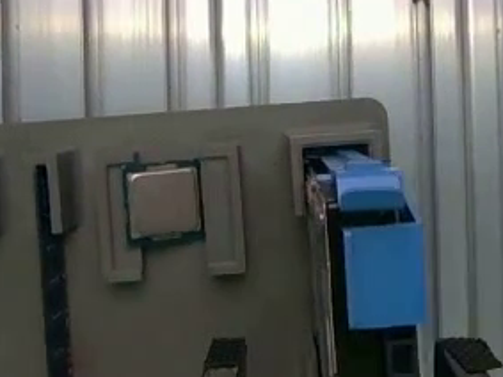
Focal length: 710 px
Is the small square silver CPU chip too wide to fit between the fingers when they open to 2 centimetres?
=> Yes
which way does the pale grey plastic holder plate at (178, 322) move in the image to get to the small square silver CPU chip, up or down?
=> Up
